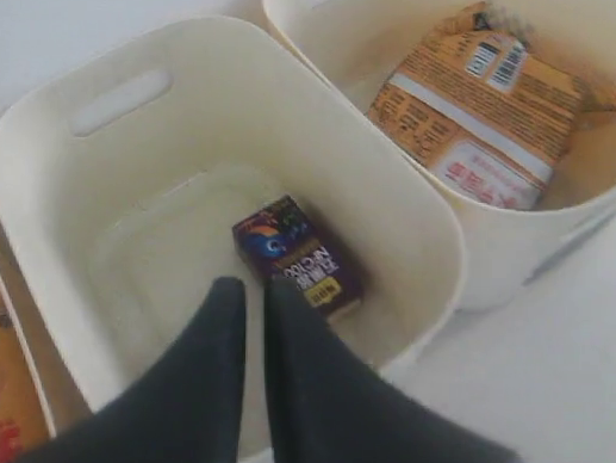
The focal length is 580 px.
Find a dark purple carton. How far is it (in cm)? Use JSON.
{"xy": [278, 240], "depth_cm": 38.5}
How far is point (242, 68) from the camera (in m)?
0.38
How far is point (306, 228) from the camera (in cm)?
38.9
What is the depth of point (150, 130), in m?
0.41
